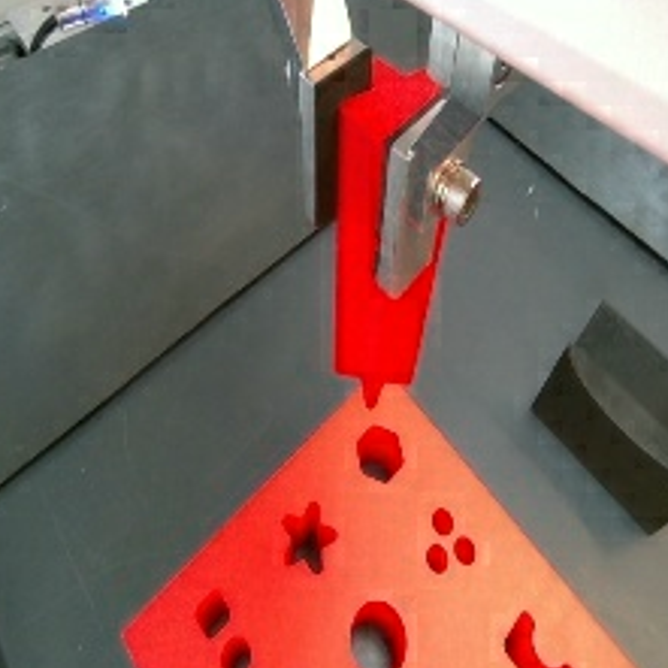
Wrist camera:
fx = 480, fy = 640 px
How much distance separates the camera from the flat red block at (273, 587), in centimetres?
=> 30.8cm
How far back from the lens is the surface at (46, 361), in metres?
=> 0.379m
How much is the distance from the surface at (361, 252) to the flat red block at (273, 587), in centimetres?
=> 21.4cm
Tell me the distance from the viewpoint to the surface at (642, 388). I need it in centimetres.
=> 43.3cm
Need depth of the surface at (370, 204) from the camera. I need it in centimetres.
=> 14.2cm
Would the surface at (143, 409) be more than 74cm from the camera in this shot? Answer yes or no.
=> no
